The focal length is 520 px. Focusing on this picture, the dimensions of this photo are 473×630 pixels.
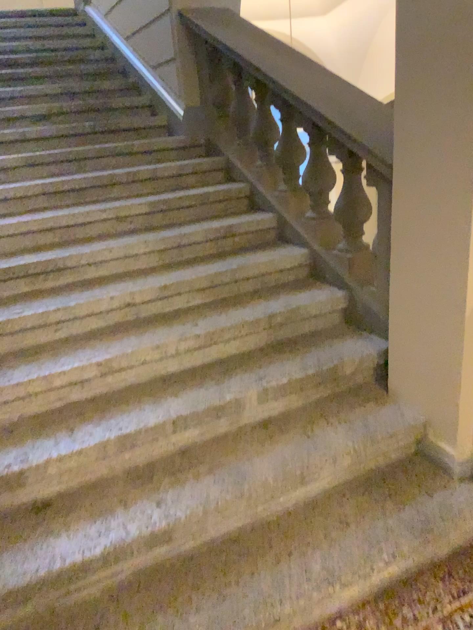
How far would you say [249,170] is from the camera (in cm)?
330

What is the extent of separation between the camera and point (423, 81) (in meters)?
1.66

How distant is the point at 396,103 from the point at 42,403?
1.69 m

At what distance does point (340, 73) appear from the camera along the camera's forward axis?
9.05 ft

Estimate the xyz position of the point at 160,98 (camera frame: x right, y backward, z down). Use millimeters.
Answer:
(-555, -3873, -1549)

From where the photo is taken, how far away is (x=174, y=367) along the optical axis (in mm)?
2232

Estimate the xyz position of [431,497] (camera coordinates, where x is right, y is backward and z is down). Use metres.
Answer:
(0.70, -1.87, 0.67)

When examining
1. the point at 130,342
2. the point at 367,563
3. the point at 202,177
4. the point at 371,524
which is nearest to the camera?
the point at 367,563

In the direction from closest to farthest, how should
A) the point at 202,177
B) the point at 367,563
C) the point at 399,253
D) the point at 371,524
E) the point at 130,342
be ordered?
1. the point at 367,563
2. the point at 371,524
3. the point at 399,253
4. the point at 130,342
5. the point at 202,177

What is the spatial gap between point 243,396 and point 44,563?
0.89 m

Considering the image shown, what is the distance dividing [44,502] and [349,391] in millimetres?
1286

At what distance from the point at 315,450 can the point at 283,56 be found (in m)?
2.16

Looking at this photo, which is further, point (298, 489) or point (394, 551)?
point (298, 489)

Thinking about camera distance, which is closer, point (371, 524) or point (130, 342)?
point (371, 524)

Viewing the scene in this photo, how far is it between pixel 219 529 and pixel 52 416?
2.61 feet

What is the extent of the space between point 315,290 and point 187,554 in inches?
55.9

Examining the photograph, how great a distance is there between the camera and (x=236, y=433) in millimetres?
2066

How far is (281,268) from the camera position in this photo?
108 inches

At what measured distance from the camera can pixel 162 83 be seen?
3812 millimetres

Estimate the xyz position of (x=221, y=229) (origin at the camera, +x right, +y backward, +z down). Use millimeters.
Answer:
(-79, -3025, -457)

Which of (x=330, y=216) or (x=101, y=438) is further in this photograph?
(x=330, y=216)

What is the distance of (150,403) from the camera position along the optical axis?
2.07 m

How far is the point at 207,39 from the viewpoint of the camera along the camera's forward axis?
334cm
